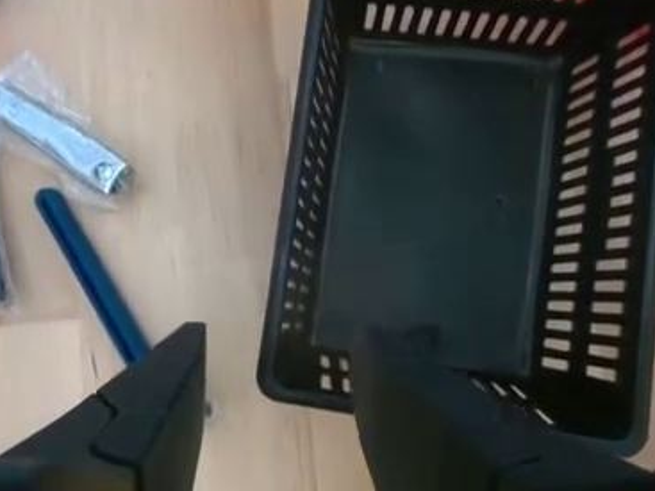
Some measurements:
Q: I'd like the distance from the camera to the black bin at pixel column 473, row 172. Round it.
A: approx. 24 cm
Q: distance camera the dark blue razor handle at pixel column 88, row 270
Round it.
A: approx. 22 cm
Q: In the actual world, the spot at pixel column 207, row 420 is how far from the dark blue razor handle at pixel column 88, row 270? Round it.
A: approx. 8 cm
Q: what depth is the spot at pixel column 434, row 395 at
Round it.
A: approx. 8 cm
Q: How long would a straight line from the spot at pixel column 475, row 193 to the spot at pixel column 434, row 395 be? Round it.
A: approx. 17 cm
Q: What's the depth to the spot at pixel column 207, row 420? Round it.
A: approx. 23 cm
